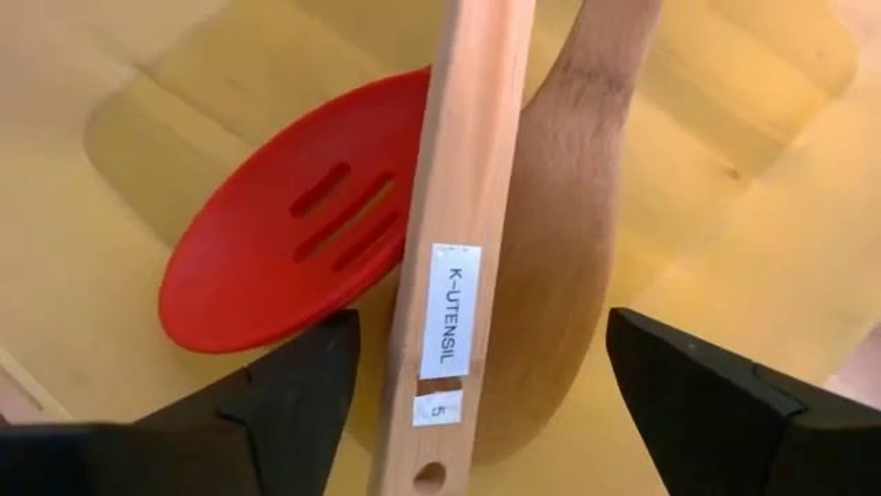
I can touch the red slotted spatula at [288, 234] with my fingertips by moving 0.053 m to the left, 0.017 m up and 0.016 m forward.
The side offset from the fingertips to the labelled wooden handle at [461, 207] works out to 0.008 m to the left.
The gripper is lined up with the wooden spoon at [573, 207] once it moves 0.023 m to the right and 0.024 m up.
